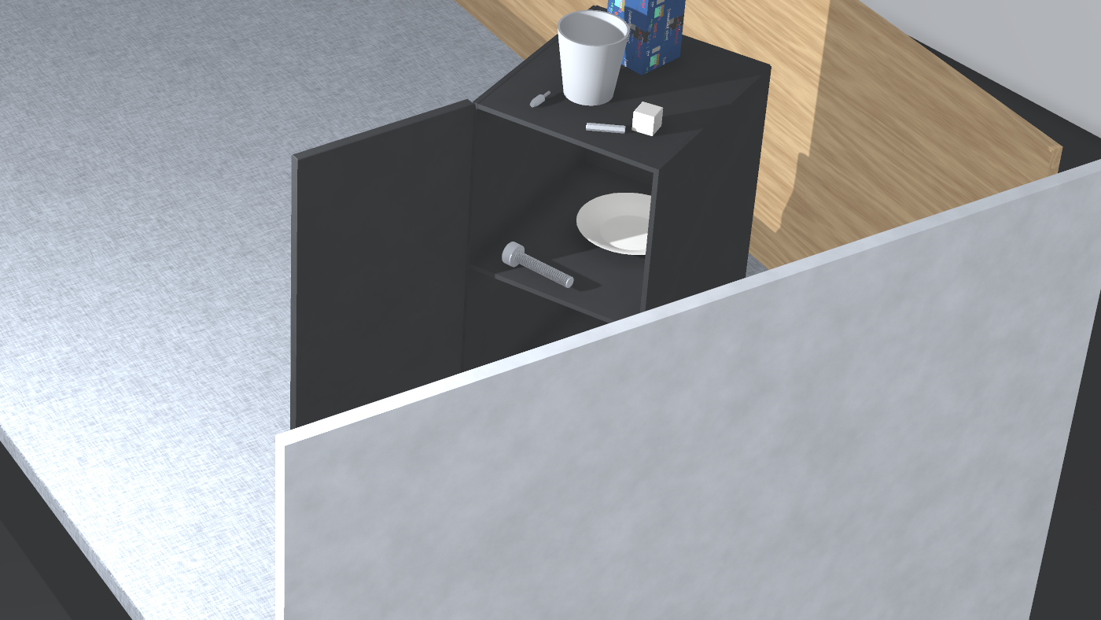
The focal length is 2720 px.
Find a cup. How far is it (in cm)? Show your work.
Pixel: (591, 54)
Opposite edges: (593, 10), (593, 105)
Span in pixels = 105 - 10 = 95 px
Real span ≈ 12.1 cm
Distance = focal length * real span / span in pixels = 2720 * 12.1 / 95 = 346.4 cm
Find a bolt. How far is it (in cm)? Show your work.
Pixel: (519, 256)
Opposite edges: (503, 249), (572, 283)
Span in pixels = sqrt((572 - 503)^2 + (283 - 249)^2) = 77 px
Real span ≈ 10.5 cm
Distance = focal length * real span / span in pixels = 2720 * 10.5 / 77 = 370.9 cm
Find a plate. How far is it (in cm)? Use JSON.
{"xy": [616, 222], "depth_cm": 364.3}
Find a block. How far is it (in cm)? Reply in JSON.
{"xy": [647, 119], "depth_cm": 335.9}
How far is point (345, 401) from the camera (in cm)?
354.9
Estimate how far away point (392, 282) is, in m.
3.486
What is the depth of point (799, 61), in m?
4.052
